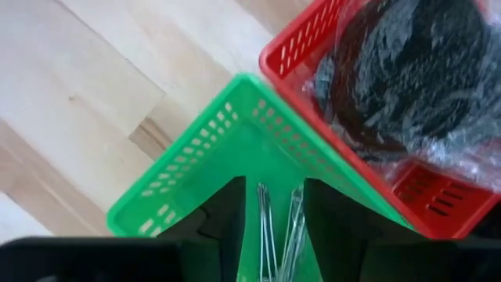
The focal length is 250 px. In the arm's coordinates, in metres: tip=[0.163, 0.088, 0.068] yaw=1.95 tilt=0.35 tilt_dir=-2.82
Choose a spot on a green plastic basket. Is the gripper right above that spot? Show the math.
Green plastic basket: at (247, 139)
Where the gripper would land: (263, 165)
Error right in the picture ~ -0.012 m
Error up in the picture ~ 0.020 m
Picture right, in the arm's axes = (cos(yaw), sin(yaw)) = (cos(1.95), sin(1.95)) = (-0.370, 0.929)
Picture up, in the arm's axes = (-sin(yaw), cos(yaw)) = (-0.929, -0.370)
Move = error right * picture right + error up * picture up = -0.012 * (-0.370, 0.929) + 0.020 * (-0.929, -0.370) = (-0.014, -0.019) m
New position = tip + move = (0.163, 0.088) + (-0.014, -0.019) = (0.149, 0.069) m
Distance to move = sqrt((-0.014)**2 + (-0.019)**2) = 0.024 m
Lined up (within 0.02 m)? 0.024 >= 0.02, so no
